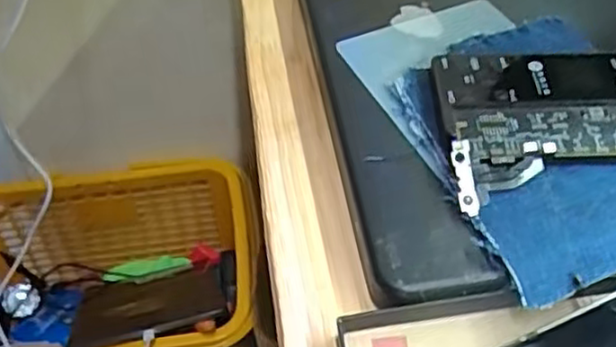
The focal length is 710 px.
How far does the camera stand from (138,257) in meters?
0.952

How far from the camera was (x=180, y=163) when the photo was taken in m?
0.847

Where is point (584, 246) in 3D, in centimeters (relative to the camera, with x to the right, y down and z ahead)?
(12.2, 3.2, 30.5)

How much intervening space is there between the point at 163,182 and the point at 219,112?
12.6cm

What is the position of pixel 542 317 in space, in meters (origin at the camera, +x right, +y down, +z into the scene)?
(0.099, 0.061, 0.294)

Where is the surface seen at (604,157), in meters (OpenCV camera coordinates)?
(0.142, -0.008, 0.331)

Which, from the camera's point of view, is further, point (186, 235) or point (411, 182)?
point (186, 235)

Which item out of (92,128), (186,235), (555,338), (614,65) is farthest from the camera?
(186,235)

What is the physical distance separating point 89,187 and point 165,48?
0.209 meters

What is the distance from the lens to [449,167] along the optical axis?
1.106ft

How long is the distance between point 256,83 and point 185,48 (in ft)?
1.184

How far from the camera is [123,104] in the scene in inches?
31.52

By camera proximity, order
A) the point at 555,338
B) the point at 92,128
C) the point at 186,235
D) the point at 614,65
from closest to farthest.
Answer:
1. the point at 555,338
2. the point at 614,65
3. the point at 92,128
4. the point at 186,235

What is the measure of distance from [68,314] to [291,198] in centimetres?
60.6

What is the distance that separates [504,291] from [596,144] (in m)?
0.090

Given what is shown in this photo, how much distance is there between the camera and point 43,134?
0.857 metres

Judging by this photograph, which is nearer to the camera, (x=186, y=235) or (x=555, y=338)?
(x=555, y=338)

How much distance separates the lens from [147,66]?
76.6cm

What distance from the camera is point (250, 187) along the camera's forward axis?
85.1cm

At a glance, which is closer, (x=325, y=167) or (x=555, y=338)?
(x=555, y=338)

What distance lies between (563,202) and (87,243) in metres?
0.726

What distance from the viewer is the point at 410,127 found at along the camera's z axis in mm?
361

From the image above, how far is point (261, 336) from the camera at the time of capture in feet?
2.101
